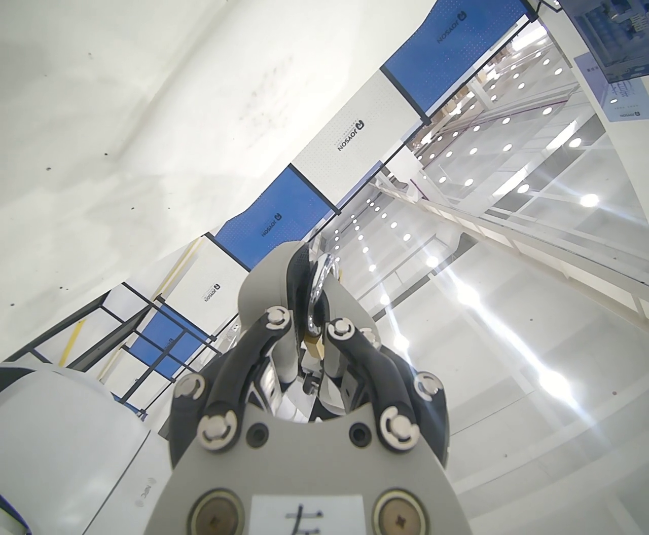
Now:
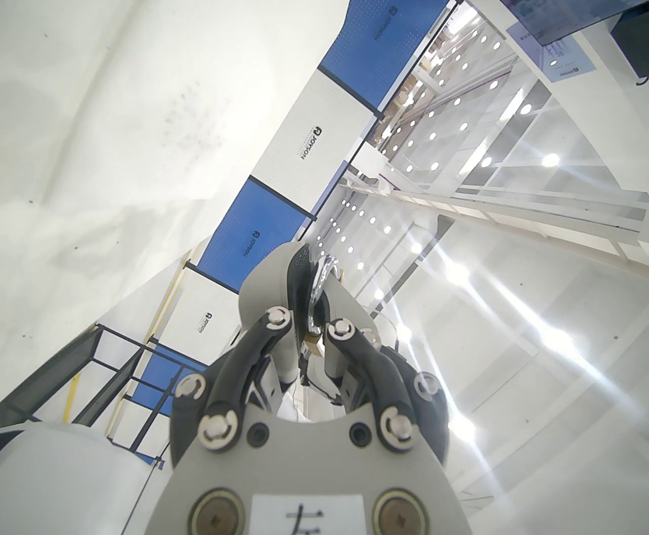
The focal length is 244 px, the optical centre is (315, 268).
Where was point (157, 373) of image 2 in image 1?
[159, 331]
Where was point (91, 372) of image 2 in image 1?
[97, 318]
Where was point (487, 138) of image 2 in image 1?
[529, 164]
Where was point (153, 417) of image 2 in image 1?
[148, 373]
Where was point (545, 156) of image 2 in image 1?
[584, 195]
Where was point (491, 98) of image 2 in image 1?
[542, 124]
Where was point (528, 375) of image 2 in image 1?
[517, 411]
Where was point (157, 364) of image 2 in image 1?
[160, 322]
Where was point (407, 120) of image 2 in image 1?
[451, 130]
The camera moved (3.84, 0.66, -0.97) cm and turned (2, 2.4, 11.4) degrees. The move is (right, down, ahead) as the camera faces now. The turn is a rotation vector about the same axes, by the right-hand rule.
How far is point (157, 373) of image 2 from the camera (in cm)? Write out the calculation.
Match in image 1: (159, 331)
Lens distortion: small
Without the rotation = (159, 331) rotated by (-2, -2.4, -11.4) degrees = (159, 374)
Parallax in x = 159 - 157 = 2 px, too small to triangulate
Estimated depth ≈ 434.9 cm
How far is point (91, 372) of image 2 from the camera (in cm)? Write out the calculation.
Match in image 1: (97, 318)
Lens distortion: too large to triangulate
Estimated depth ≈ 244.0 cm
